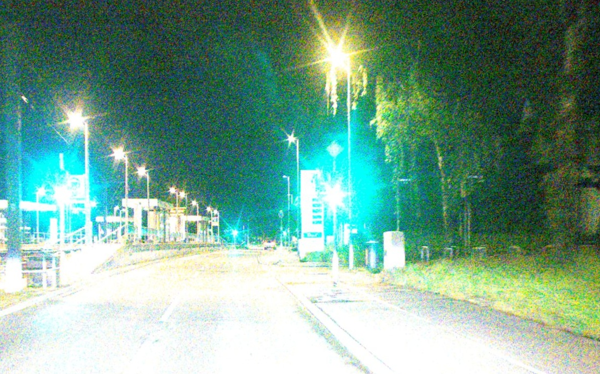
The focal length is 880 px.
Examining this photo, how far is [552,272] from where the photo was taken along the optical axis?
1454 cm

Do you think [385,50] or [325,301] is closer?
[325,301]

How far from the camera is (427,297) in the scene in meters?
18.2

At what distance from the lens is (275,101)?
164 ft

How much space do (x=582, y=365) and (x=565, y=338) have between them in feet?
6.46

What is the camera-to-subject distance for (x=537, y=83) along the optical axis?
2673 centimetres

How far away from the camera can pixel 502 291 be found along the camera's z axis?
16.3m

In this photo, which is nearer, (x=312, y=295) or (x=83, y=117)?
(x=312, y=295)

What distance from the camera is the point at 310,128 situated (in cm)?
5023

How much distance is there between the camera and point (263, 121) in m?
49.9

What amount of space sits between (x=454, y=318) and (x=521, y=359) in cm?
420

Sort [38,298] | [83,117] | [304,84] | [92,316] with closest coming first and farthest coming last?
[92,316] < [38,298] < [83,117] < [304,84]

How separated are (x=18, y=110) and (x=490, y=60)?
60.7 feet

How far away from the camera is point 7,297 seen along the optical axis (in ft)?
56.1

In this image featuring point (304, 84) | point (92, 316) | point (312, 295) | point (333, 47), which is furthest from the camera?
point (304, 84)

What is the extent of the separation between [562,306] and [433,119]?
2006 cm

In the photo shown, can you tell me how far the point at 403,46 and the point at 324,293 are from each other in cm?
1746

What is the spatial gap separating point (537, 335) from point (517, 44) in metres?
23.4

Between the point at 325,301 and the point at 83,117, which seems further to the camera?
the point at 83,117

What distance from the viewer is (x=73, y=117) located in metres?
30.2

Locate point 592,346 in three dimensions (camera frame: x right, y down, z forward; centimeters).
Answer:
(352, 184, 1081)

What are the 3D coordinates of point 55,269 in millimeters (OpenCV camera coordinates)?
(-6147, 1983, 21722)

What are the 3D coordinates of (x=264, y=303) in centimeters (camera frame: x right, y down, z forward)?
(-74, 236, 1856)
